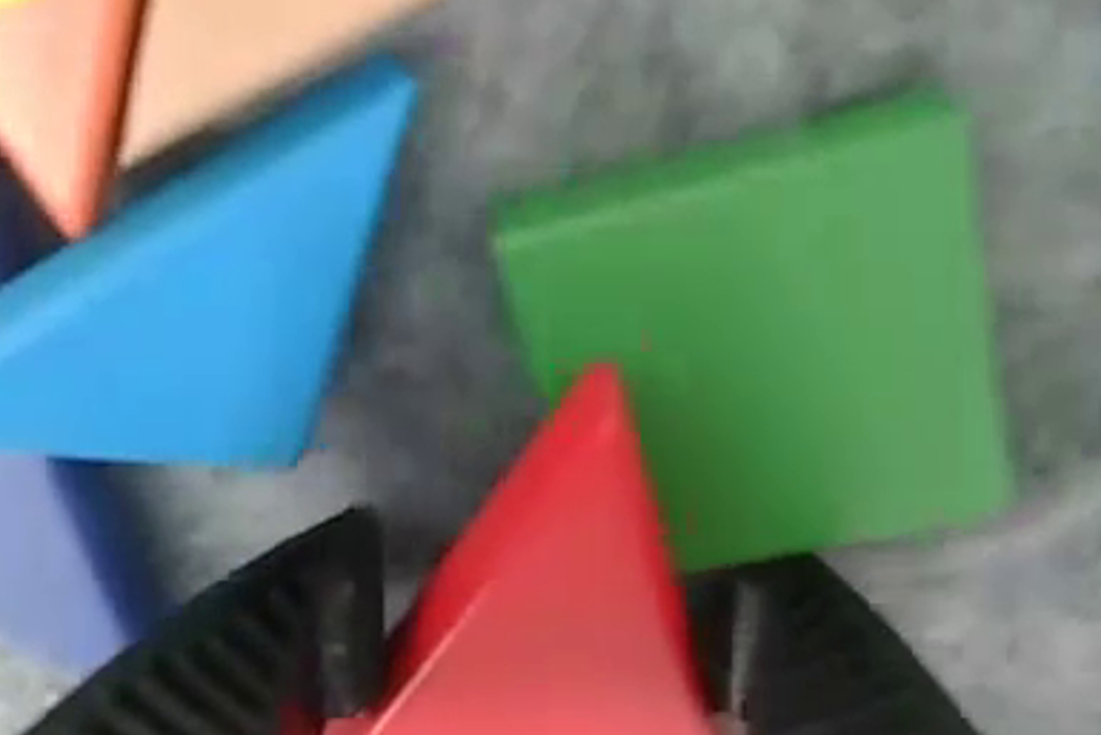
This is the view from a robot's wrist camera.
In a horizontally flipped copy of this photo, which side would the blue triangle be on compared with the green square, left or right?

right

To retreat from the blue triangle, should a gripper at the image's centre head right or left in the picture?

right

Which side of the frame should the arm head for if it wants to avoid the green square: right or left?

left

